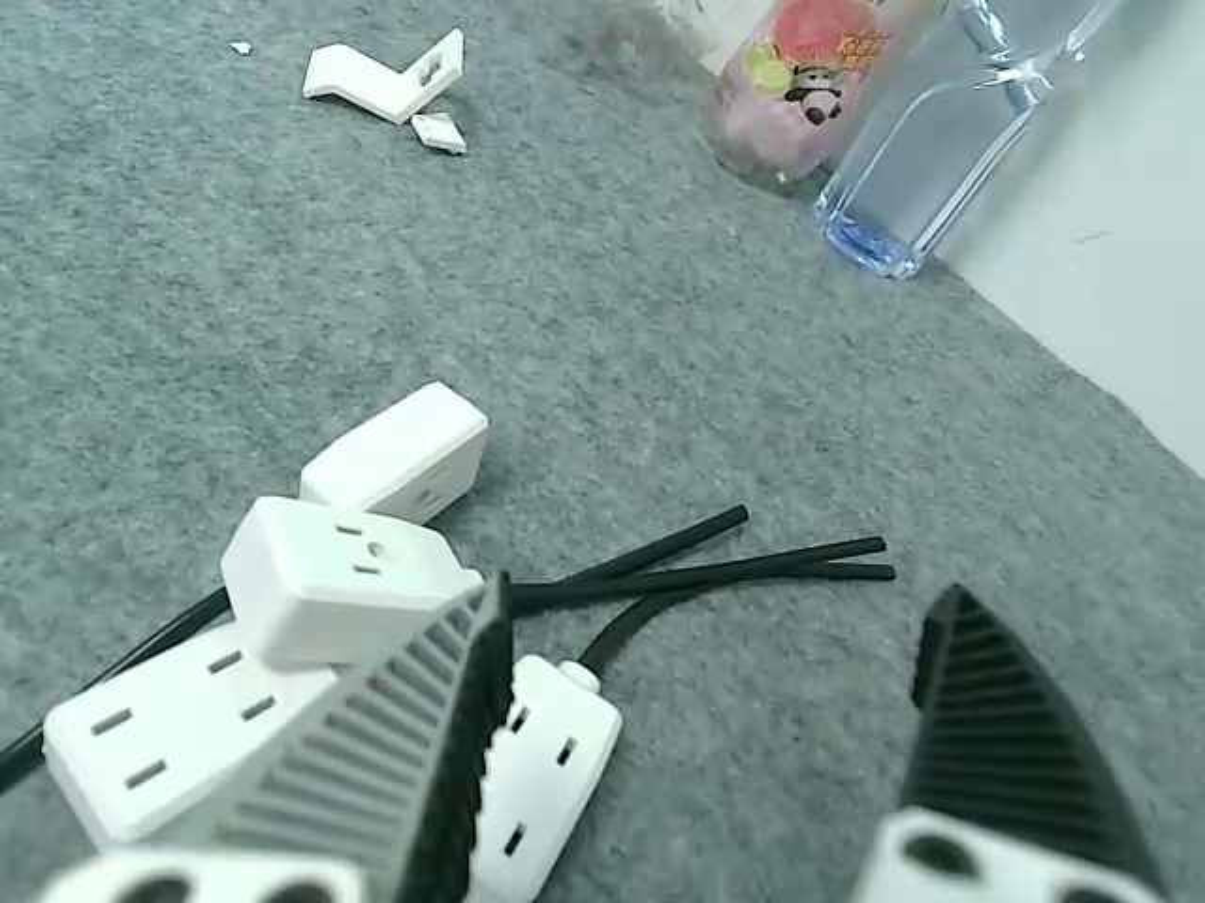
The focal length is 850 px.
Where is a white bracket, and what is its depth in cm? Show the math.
Pixel: (388, 74)
Edges: (302, 92), (462, 72)
Apparent size = sqrt((462 - 302)**2 + (92 - 72)**2) = 161 px
Actual size ~ 5.2 cm
Depth = focal length * actual size / apparent size = 850 * 5.2 / 161 = 27.5 cm
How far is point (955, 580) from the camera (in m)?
0.25
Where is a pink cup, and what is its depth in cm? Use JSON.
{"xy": [808, 55], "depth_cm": 31.3}
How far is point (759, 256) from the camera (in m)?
0.31
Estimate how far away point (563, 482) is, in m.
0.22
